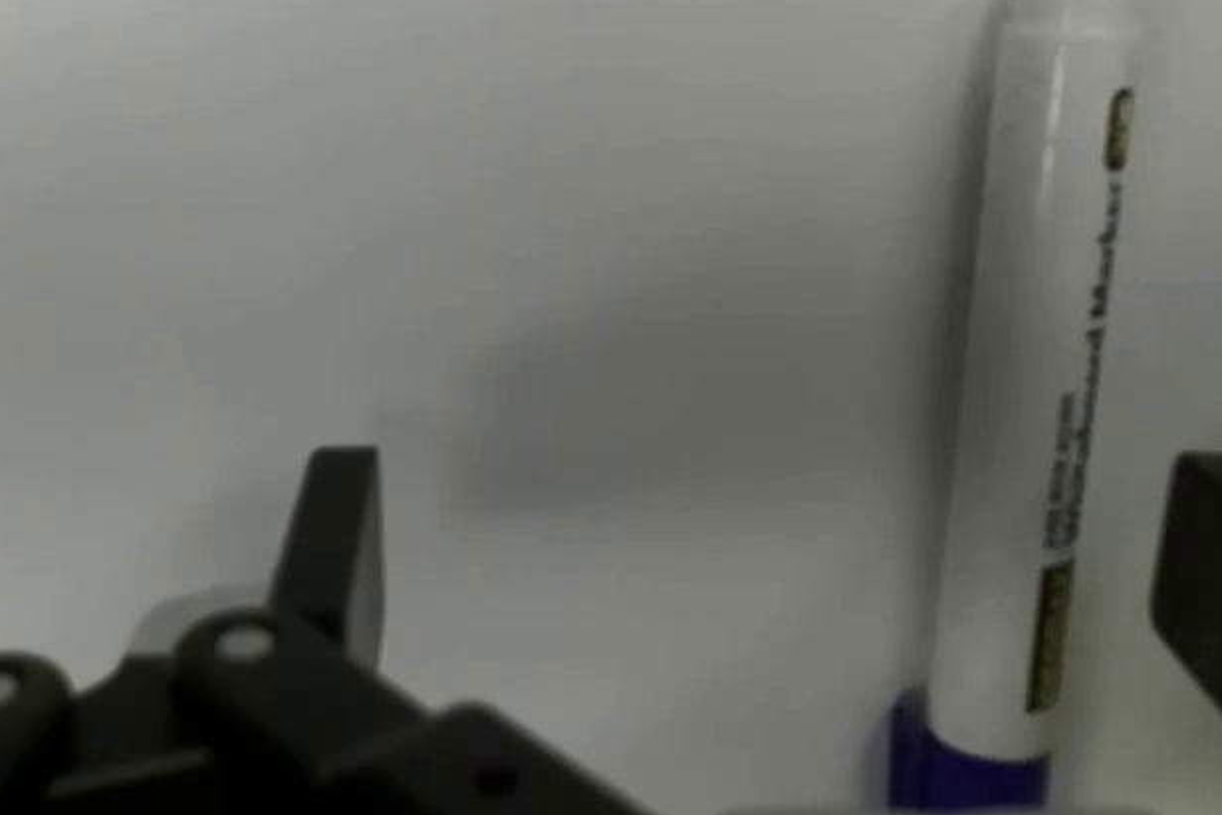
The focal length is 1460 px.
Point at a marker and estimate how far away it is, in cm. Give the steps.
Location: (971, 724)
Edges: (965, 382), (1096, 403)
Size in the image = √((1096 - 965)² + (403 - 382)²) = 133 px
Real size ≈ 1.5 cm
Depth = focal length × real size / size in the image = 1460 × 1.5 / 133 = 16.5 cm
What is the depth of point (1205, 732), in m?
0.20
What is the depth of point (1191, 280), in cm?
18.2
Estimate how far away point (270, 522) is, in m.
0.18
